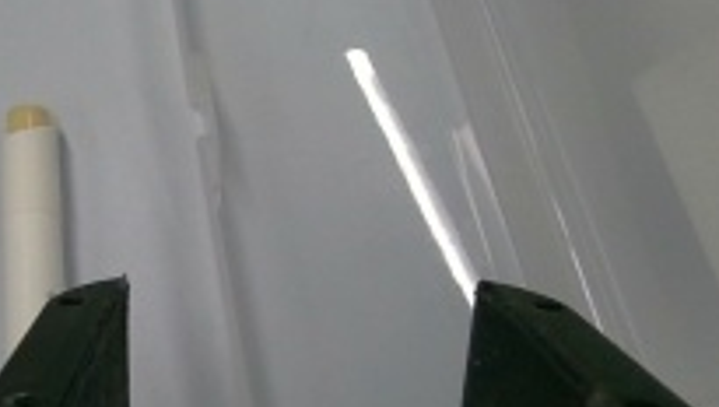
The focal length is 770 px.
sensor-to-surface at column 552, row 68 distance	0.209 meters.
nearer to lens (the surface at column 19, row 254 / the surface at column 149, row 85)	The surface at column 19, row 254.
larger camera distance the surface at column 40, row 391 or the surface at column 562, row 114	The surface at column 562, row 114.
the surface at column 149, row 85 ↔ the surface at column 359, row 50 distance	0.054 meters.
